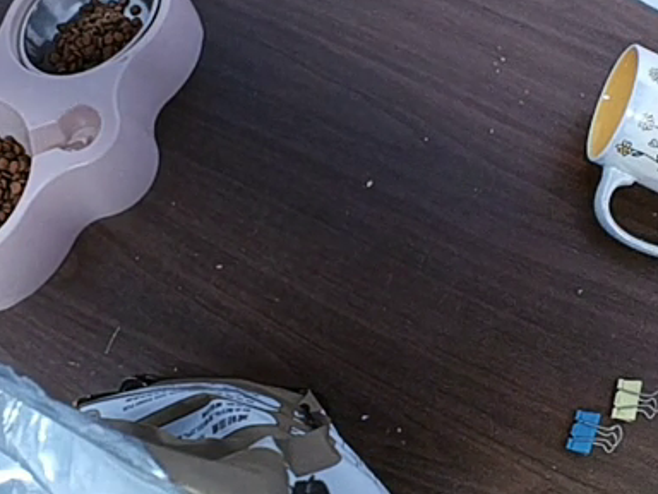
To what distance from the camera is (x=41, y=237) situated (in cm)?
33.9

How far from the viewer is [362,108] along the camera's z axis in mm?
405

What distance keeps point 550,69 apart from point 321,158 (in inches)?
7.89

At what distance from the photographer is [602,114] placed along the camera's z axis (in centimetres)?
39.7

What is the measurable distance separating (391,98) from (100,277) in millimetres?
238

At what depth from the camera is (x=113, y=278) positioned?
1.182 ft

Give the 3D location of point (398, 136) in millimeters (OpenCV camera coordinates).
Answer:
(49, -76, 399)

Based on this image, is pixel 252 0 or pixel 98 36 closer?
pixel 98 36

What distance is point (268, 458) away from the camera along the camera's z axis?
9.6 cm

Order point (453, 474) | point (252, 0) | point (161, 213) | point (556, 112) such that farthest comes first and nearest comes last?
1. point (252, 0)
2. point (556, 112)
3. point (161, 213)
4. point (453, 474)

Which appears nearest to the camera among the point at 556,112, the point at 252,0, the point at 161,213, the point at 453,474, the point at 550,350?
the point at 453,474

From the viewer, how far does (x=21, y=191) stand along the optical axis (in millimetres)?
357

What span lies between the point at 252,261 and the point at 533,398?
197 millimetres

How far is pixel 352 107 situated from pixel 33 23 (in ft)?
0.847

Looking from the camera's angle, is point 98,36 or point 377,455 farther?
point 98,36

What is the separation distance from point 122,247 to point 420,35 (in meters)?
0.274

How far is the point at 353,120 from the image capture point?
402 millimetres

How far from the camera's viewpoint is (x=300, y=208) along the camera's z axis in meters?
0.380

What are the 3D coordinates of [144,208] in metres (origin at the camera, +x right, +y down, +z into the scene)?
(-0.124, -0.025, 0.378)

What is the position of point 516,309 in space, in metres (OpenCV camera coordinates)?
(0.120, 0.041, 0.359)

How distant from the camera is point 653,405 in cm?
33.7

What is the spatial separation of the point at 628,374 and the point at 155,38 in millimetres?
390

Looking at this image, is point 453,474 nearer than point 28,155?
Yes
